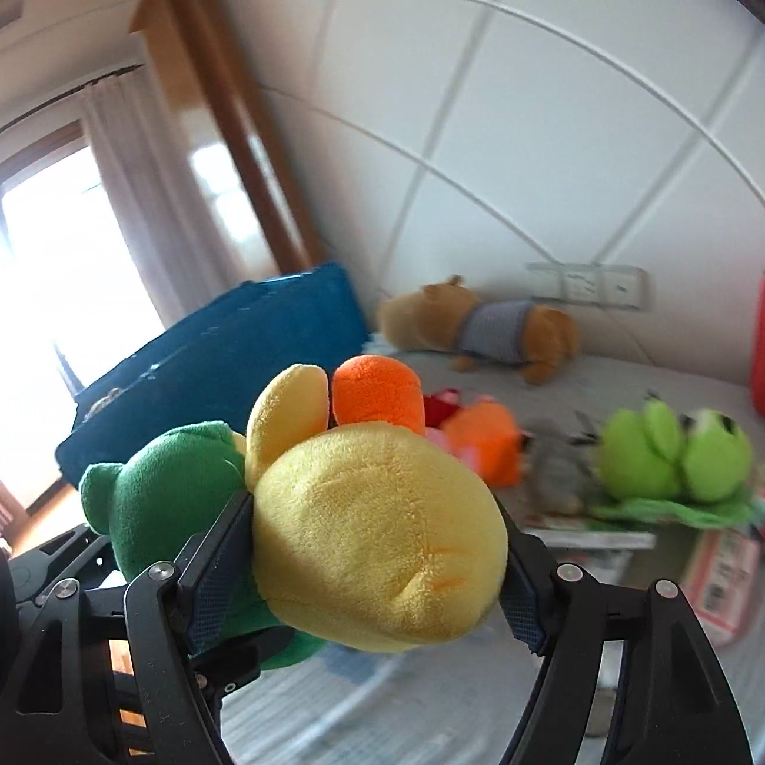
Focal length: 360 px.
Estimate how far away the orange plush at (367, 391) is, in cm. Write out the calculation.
Actual span ≈ 3.3 cm
Edge pixels: (332, 387), (422, 398)
Span in the image = √((422 - 332)² + (398 - 387)²) = 91 px
Depth = focal length × actual span / span in the image = 360 × 3.3 / 91 = 13.1 cm
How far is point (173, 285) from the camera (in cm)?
149.0
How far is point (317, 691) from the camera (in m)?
0.30
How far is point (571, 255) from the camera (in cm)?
57.9
